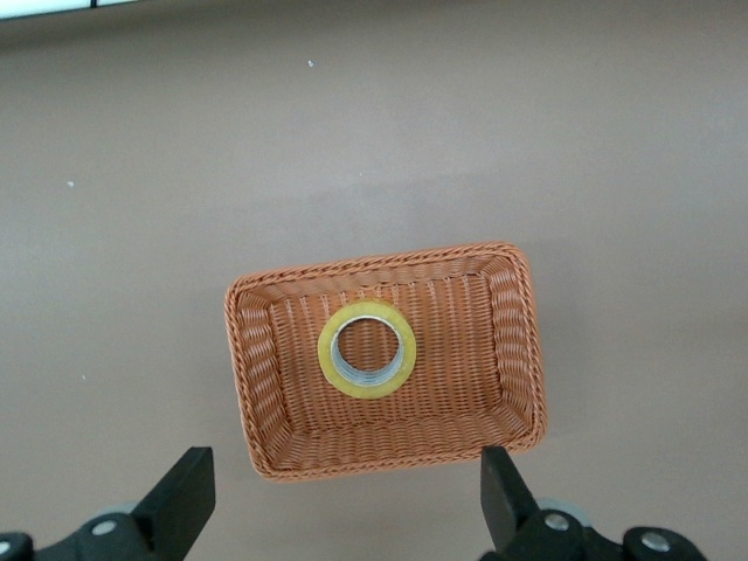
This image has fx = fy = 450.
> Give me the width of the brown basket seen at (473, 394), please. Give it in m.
About 0.245 meters.
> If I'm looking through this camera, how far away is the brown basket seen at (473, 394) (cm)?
It's about 57.4 centimeters away.
